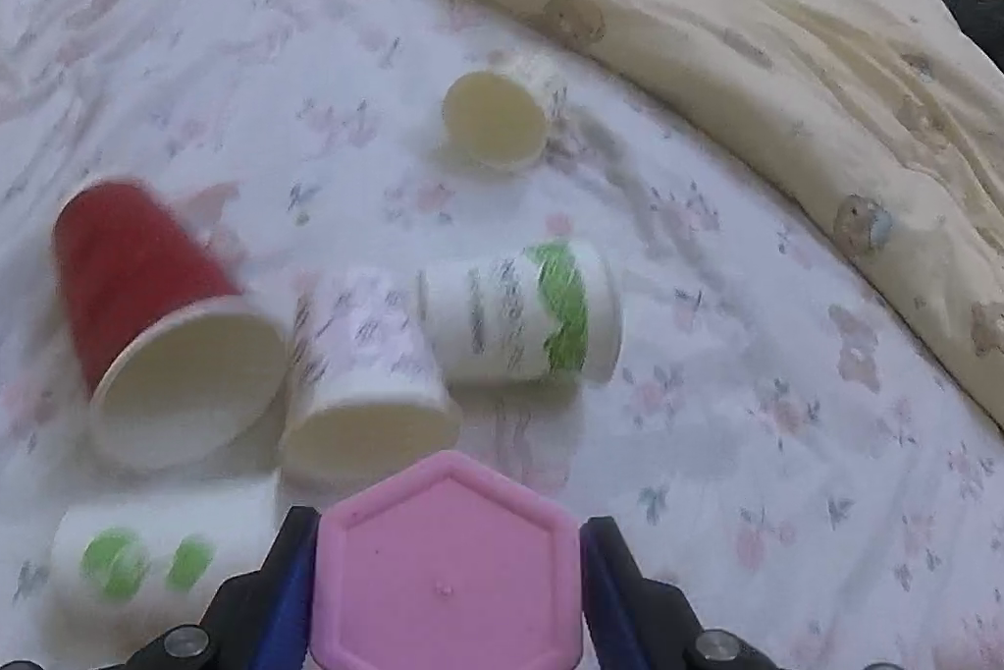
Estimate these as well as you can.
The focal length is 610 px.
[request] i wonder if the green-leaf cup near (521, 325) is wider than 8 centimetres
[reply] No
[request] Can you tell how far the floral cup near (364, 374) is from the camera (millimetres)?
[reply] About 214 millimetres
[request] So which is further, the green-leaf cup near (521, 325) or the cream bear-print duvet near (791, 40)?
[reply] The cream bear-print duvet
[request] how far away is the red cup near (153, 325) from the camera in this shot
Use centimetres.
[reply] About 18.3 centimetres
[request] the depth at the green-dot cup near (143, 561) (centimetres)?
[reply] About 16.9 centimetres
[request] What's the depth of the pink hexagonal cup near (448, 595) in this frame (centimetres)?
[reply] About 10.2 centimetres
